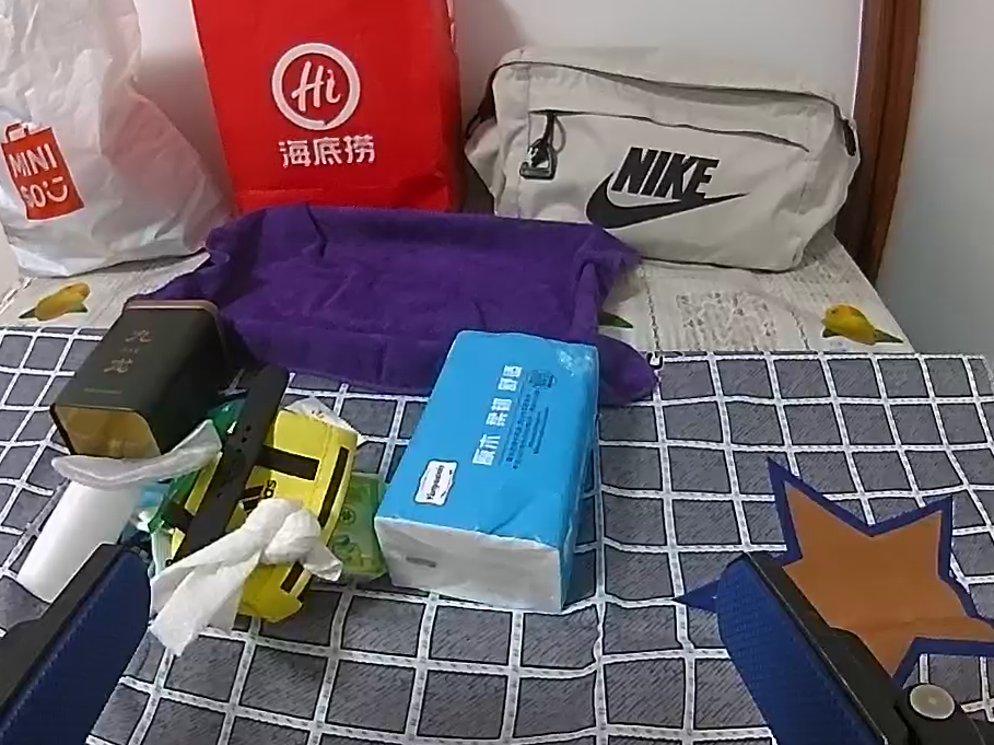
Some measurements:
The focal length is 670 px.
<question>I'm trying to figure out which is smaller in real life, the white plastic bag located at column 93, row 179 or the blue tissue pack located at column 482, row 501. Which is it?</question>
<answer>the blue tissue pack</answer>
<question>To end up at the white plastic bag located at column 93, row 179, does the blue tissue pack located at column 482, row 501 have to move farther from the camera or closer to it?</question>
<answer>farther</answer>
<question>The white plastic bag located at column 93, row 179 is the target. Does the green packet located at column 354, row 535 need to go farther from the camera or closer to it to reach it? Answer with one word.</question>
<answer>farther</answer>
<question>which way does the white plastic bag located at column 93, row 179 need to move to get to the blue tissue pack located at column 482, row 501? left or right?</question>
<answer>right</answer>
<question>In this photo, with respect to the red paper bag located at column 330, row 56, does the blue tissue pack located at column 482, row 501 appear left or right?</question>
<answer>right</answer>
<question>In the wrist camera image, does the green packet located at column 354, row 535 need to be moved right or left to be at the white plastic bag located at column 93, row 179?</question>
<answer>left</answer>
<question>To get to the red paper bag located at column 330, row 56, does the green packet located at column 354, row 535 need to travel up or down in the frame?</question>
<answer>up</answer>
<question>On the screen, which way vertically is the white plastic bag located at column 93, row 179 from the red paper bag located at column 330, row 56? Up or down?</question>
<answer>down</answer>
